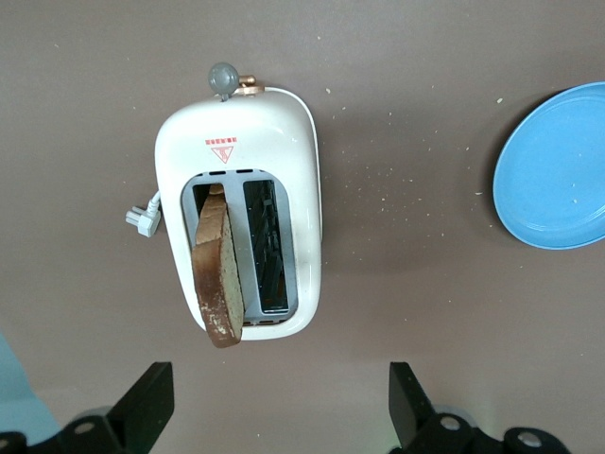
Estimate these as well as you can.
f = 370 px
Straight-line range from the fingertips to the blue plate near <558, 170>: 44.3 cm.
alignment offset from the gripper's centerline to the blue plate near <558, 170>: 31.7 cm to the right and 11.1 cm up.
